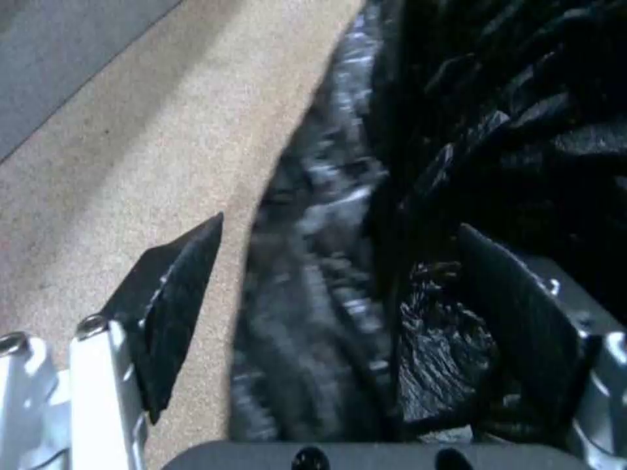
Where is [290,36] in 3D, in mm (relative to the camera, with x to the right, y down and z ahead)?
(-34, -232, 496)

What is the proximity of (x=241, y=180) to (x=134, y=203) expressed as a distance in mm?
130

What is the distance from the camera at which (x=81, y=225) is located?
1.210 ft

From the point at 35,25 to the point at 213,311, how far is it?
0.940 feet

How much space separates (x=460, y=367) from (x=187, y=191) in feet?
1.132

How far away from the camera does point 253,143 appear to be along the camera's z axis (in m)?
0.425

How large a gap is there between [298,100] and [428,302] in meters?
0.270

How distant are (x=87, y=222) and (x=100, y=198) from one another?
27 mm

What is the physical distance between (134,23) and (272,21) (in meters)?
0.197

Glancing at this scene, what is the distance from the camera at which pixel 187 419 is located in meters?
0.312

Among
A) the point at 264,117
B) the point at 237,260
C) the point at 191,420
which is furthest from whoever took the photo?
the point at 264,117

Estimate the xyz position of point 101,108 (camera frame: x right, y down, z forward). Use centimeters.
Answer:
(-27.9, -12.6, 41.8)

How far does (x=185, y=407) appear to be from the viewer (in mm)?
316

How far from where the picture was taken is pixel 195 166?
408 millimetres

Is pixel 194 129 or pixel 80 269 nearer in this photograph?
pixel 80 269

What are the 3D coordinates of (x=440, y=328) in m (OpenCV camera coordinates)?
(0.136, 0.074, 0.337)

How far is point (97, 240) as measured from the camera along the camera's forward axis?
366mm

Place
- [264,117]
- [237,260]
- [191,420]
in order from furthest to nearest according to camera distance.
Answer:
[264,117], [237,260], [191,420]

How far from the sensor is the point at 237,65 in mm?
470

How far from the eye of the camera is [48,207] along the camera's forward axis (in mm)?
371

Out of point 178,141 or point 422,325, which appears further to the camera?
point 178,141

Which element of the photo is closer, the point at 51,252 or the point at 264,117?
the point at 51,252

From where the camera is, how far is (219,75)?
1.514 feet
